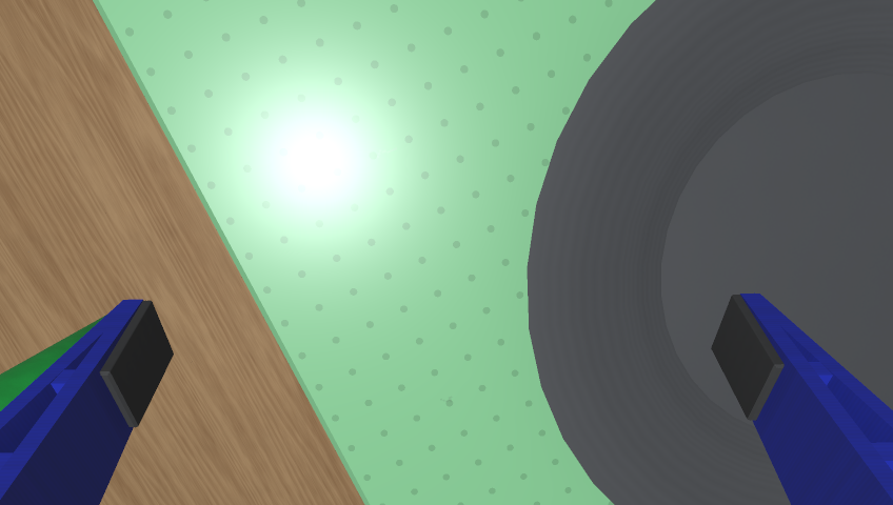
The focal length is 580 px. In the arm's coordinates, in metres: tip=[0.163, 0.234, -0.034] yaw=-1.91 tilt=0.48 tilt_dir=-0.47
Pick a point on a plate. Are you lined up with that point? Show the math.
Plate: pixel (703, 216)
Spot straight below the gripper: (427, 261)
Gap right in the image ≈ 0.077 m
Gap up in the image ≈ 0.012 m
Image right, in the arm's axes = (cos(yaw), sin(yaw)) = (cos(-1.91), sin(-1.91)) = (-0.333, -0.943)
Image up, in the arm's axes = (-sin(yaw), cos(yaw)) = (0.943, -0.333)
Move = gap right × image right + gap up × image up = 0.077 × (-0.333, -0.943) + 0.012 × (0.943, -0.333) = (-0.014, -0.077) m
Goal = tip + move = (0.163, 0.234) + (-0.014, -0.077) = (0.149, 0.157) m
Length of the move = √((-0.014)² + (-0.077)²) = 0.078 m
Lined up (within 0.02 m)? 0.078 ≥ 0.02, so no
